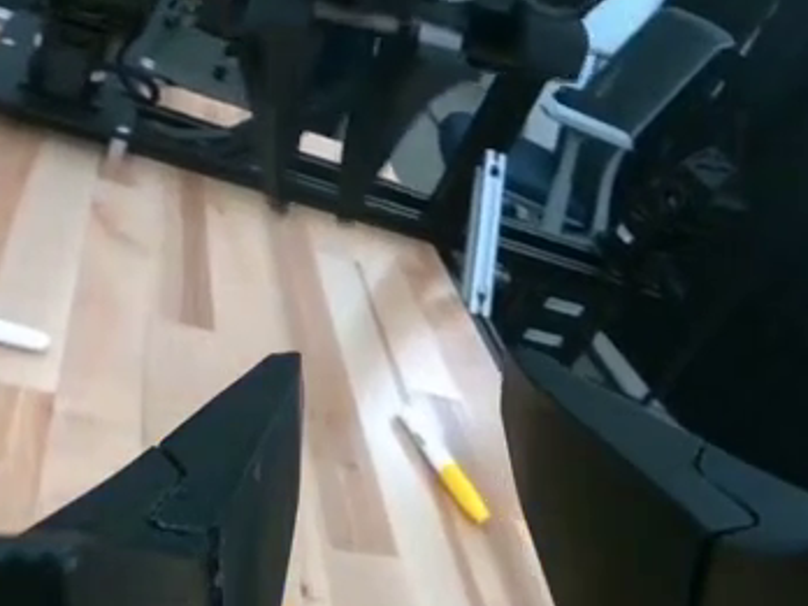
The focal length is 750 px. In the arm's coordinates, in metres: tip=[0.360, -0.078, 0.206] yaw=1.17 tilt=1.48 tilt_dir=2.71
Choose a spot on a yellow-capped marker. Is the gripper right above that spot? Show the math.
Yellow-capped marker: pixel (442, 465)
Where the gripper would land: below the picture
Offset right in the picture ≈ 0.131 m
Offset up in the picture ≈ 0.263 m
Picture right, in the arm's axes = (cos(yaw), sin(yaw)) = (cos(1.17), sin(1.17)) = (0.390, 0.921)
Picture up, in the arm's axes = (-sin(yaw), cos(yaw)) = (-0.921, 0.390)
Move = offset right × picture right + offset up × picture up = 0.131 × (0.390, 0.921) + 0.263 × (-0.921, 0.390) = (-0.191, 0.223) m
Goal = tip + move = (0.360, -0.078) + (-0.191, 0.223) = (0.169, 0.145) m
Length of the move = √((-0.191)² + 0.223²) = 0.294 m
Lined up (within 0.02 m)? 0.294 ≥ 0.02, so no
